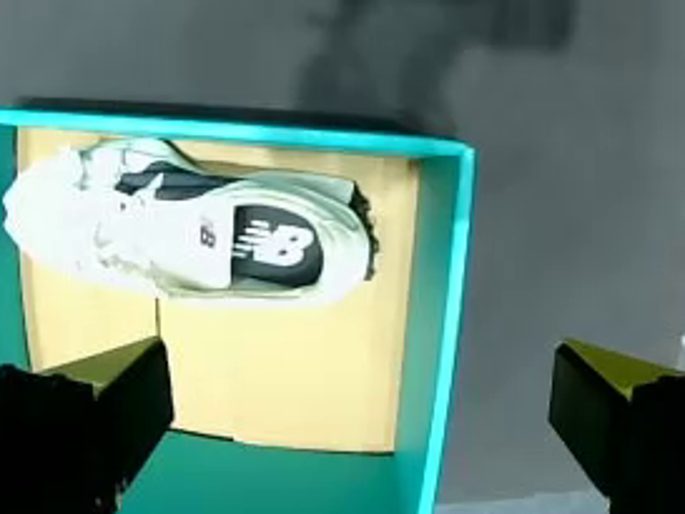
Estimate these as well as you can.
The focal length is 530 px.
Is the camera more than 25cm away from the point at column 503, row 389? Answer: Yes.
How far is the point at column 585, row 136 away from the point at column 475, row 307? Answer: 17.3cm.
What is the distance between the camera and the point at column 678, row 8? Answer: 37.6cm.
Quick one: depth of the point at column 475, row 307? Answer: 44.2cm.
Give me the depth of the point at column 334, row 465. Answer: 45.1cm.
What's farther from the viewpoint: the point at column 435, row 309 or the point at column 585, row 136? Answer: The point at column 585, row 136.
